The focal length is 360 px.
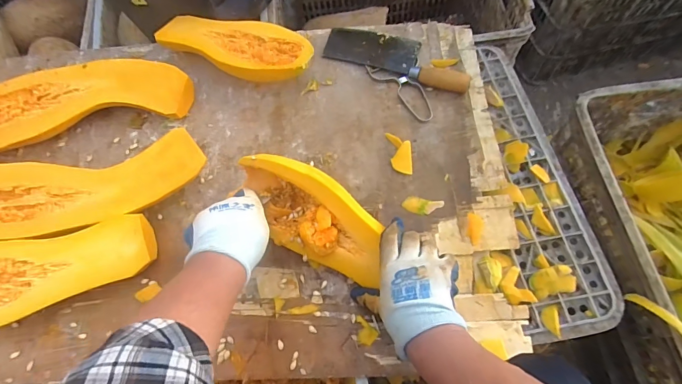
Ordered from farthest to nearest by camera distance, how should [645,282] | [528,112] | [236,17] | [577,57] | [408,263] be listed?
[577,57]
[236,17]
[528,112]
[645,282]
[408,263]

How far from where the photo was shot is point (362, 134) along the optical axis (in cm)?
61.5

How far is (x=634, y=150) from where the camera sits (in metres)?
0.729

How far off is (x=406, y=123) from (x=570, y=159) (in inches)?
13.24

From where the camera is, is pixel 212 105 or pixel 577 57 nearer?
pixel 212 105

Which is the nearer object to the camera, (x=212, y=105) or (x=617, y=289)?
(x=617, y=289)

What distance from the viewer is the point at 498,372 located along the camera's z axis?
322 mm

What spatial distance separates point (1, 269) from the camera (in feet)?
1.684

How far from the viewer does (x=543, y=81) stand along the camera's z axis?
36.85 inches

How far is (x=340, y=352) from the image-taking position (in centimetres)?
47.0

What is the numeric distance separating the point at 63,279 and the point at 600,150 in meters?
0.829

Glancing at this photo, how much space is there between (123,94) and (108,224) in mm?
249

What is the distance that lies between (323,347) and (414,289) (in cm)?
15.7

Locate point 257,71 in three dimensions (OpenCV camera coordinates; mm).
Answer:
(-138, -197, 596)

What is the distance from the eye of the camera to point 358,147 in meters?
0.605

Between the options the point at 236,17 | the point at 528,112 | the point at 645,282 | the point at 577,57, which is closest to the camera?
the point at 645,282

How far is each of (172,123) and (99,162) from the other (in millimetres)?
143

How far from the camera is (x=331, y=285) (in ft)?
1.673

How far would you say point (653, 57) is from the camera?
940 millimetres

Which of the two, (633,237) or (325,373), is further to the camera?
(633,237)

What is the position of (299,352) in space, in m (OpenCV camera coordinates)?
(-0.054, 0.211, 0.475)

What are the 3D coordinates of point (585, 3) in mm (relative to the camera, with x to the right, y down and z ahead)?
(503, -388, 746)

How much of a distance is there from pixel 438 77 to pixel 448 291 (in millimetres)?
369
